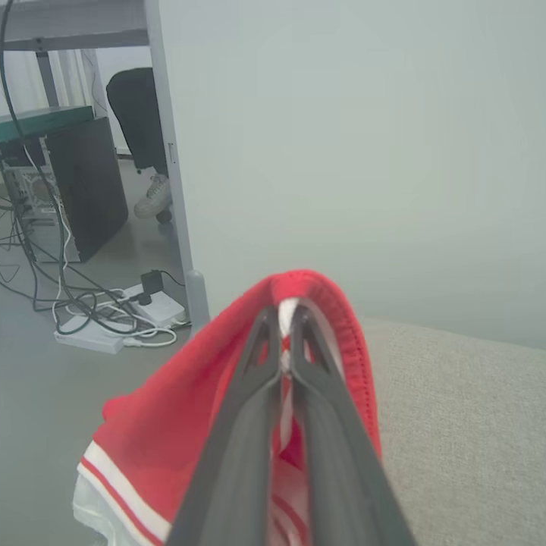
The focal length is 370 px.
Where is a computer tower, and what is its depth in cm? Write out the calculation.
Position in the image: (74, 156)
Edges: (50, 132), (82, 261)
Apparent span = √((82 − 50)² + (261 − 132)²) = 133 px
Actual span ≈ 46.1 cm
Depth = focal length × actual span ÷ apparent span = 370 × 46.1 ÷ 133 = 128.2 cm
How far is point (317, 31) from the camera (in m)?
0.535
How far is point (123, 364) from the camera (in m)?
0.936
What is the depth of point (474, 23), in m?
0.475
